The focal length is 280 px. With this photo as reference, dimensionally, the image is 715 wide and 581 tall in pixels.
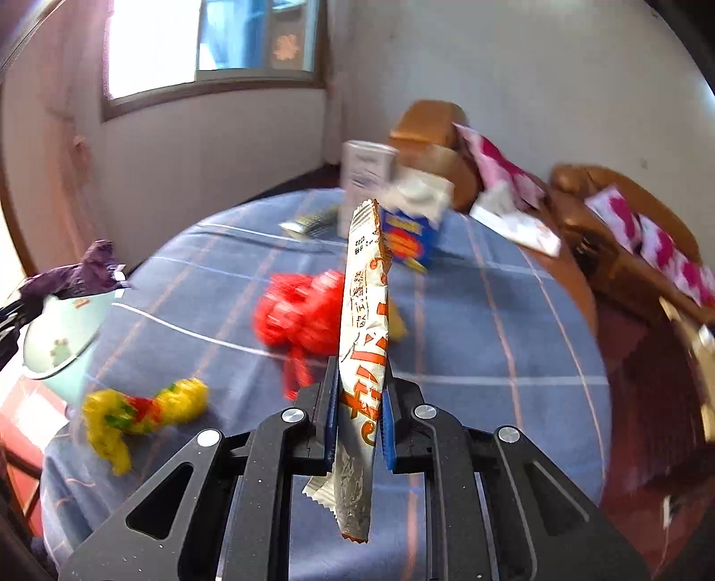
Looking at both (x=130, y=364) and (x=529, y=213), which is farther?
(x=529, y=213)

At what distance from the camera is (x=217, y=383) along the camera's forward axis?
0.195m

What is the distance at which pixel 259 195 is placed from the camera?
1.817m

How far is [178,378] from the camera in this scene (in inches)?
7.44

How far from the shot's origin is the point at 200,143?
1181 mm

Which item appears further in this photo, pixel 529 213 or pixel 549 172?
pixel 549 172

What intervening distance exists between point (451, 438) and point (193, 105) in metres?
1.633

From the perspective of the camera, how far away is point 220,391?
0.190 metres

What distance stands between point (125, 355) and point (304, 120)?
2251 mm

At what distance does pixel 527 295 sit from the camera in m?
0.303

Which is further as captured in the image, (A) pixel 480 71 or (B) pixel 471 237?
(A) pixel 480 71

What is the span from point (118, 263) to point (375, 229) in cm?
142.6

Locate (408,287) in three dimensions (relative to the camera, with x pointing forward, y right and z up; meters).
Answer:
(0.307, 0.061, 0.007)

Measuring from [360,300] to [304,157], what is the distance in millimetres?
2341

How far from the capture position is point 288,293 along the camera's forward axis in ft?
0.755

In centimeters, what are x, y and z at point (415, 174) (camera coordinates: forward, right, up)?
(30.2, 7.4, 14.2)

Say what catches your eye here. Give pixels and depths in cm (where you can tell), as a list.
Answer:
- yellow wrapper [139,414]: 12.9 cm
- basin [58,340]
- red net bag [304,315]

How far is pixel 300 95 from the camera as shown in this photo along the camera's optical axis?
5.621 ft
